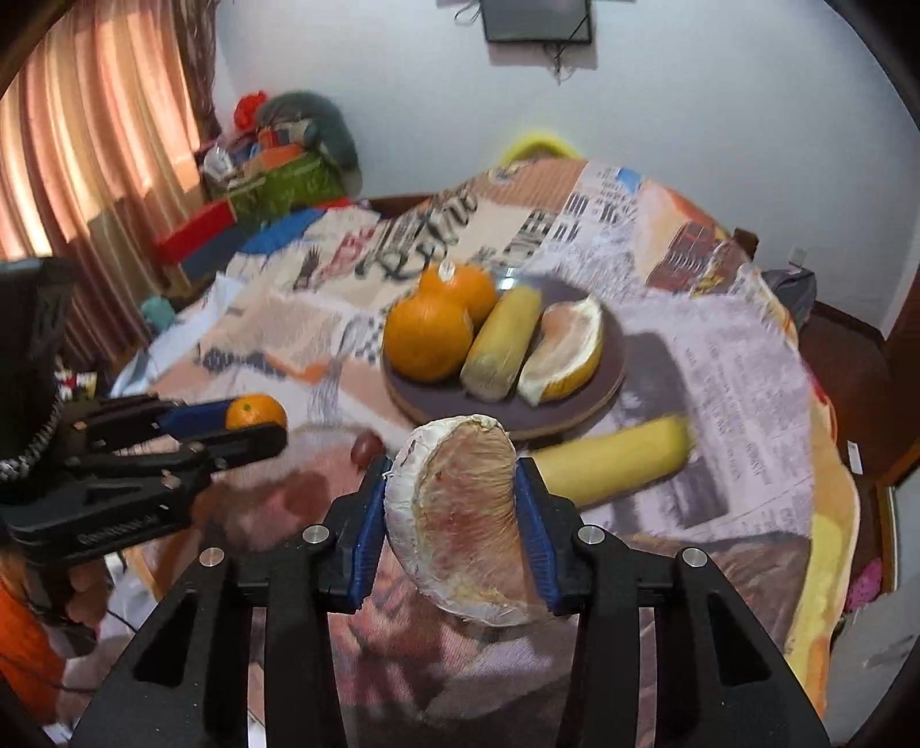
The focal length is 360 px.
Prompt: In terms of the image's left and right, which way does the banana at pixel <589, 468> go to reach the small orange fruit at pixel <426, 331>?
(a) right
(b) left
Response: b

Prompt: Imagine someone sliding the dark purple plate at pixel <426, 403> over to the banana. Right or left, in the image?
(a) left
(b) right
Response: b

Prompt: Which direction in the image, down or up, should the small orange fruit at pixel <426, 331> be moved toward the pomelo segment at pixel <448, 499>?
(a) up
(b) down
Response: b

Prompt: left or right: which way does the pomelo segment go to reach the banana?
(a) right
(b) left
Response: a

